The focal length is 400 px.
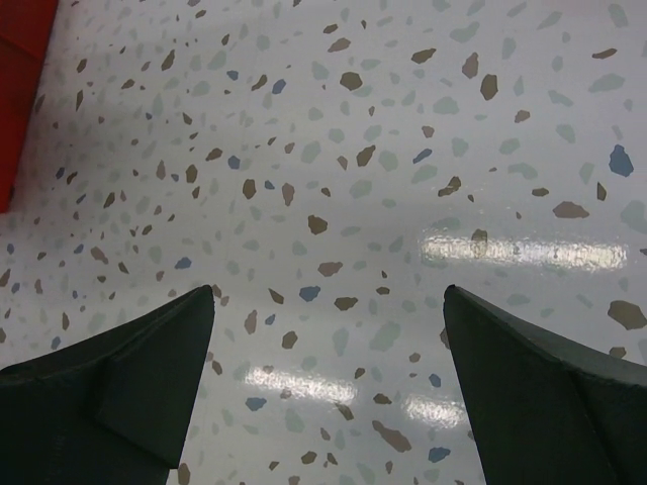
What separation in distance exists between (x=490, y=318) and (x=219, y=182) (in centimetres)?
31.7

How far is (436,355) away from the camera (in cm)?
28.3

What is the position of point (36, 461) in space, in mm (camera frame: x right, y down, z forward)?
(-48, 34, 63)

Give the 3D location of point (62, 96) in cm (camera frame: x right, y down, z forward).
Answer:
(-33.1, -18.7, 48.2)

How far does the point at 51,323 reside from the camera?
43.2cm

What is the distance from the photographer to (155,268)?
1.274 ft

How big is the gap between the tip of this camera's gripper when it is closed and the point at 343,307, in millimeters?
166

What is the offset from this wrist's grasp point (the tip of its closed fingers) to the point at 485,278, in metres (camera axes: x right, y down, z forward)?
(0.109, 0.003, 0.129)

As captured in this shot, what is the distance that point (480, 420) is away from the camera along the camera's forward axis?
114mm

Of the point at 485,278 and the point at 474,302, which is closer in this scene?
the point at 474,302

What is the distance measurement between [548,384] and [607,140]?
252 millimetres

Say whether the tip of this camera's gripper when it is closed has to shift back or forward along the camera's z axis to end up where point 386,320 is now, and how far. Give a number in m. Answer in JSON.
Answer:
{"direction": "forward", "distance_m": 0.150}

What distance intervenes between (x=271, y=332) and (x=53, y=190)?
337 millimetres

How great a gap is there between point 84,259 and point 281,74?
288 mm

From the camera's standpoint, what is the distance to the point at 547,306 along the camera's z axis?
261 mm

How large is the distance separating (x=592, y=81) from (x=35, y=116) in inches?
23.63

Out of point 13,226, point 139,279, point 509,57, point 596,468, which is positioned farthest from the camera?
point 13,226

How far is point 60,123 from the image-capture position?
476mm

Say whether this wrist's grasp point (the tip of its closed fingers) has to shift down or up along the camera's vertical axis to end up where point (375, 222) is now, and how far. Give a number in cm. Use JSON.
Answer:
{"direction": "up", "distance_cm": 3.8}

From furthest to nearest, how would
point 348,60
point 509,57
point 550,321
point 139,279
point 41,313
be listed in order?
point 41,313 → point 139,279 → point 348,60 → point 509,57 → point 550,321

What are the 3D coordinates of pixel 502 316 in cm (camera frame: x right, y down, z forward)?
(4.7, 1.9, 10.9)

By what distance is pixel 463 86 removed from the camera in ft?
0.99

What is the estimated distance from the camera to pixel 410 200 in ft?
1.00

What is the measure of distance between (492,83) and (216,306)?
11.44 inches

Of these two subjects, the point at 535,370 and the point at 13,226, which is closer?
the point at 535,370

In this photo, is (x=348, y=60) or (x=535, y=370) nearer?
(x=535, y=370)

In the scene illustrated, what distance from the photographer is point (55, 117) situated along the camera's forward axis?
0.48 metres
